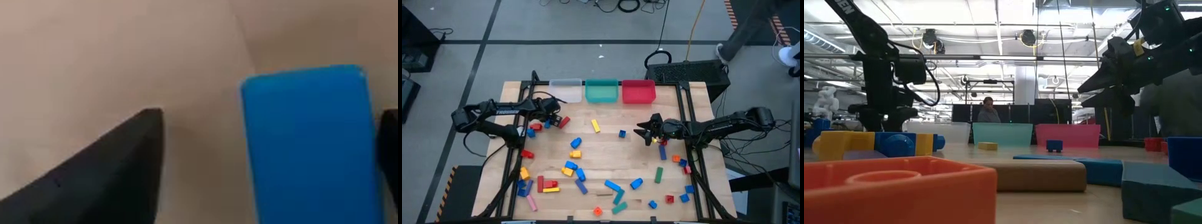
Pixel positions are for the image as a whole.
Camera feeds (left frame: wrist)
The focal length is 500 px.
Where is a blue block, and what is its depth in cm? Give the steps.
Location: (311, 185)
Edges: (256, 207), (382, 191)
Apparent span = √((382 - 256)² + (207 - 191)²) = 127 px
Physical span ≈ 2.2 cm
Depth = focal length × physical span / apparent span = 500 × 2.2 / 127 = 8.7 cm
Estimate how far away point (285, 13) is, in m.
0.10
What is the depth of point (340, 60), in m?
0.10
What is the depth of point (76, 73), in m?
0.11
